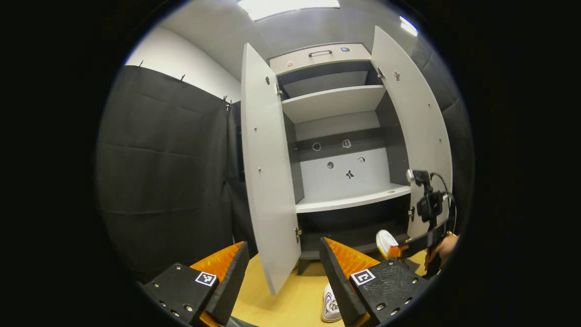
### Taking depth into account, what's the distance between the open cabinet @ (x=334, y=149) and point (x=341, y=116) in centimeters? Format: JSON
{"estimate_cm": 19.5}

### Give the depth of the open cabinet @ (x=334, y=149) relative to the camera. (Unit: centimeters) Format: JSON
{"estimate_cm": 72.8}

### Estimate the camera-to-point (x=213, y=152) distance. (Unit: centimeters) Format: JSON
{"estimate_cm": 110.4}

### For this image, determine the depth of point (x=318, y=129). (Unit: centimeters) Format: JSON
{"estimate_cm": 76.4}

